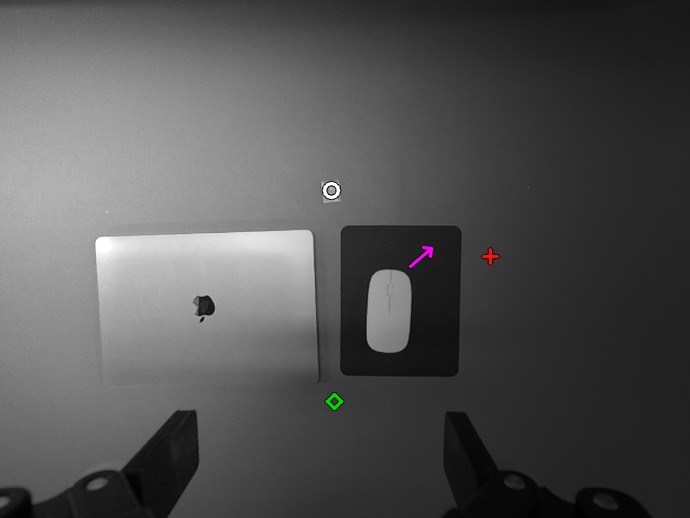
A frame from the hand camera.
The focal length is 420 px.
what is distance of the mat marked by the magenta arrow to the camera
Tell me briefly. The depth is 22.4 inches.
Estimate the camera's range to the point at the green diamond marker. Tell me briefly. I'd say 23.1 inches.
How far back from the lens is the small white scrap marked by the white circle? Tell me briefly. That's 22.3 inches.
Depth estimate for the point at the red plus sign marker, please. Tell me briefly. About 22.3 inches.
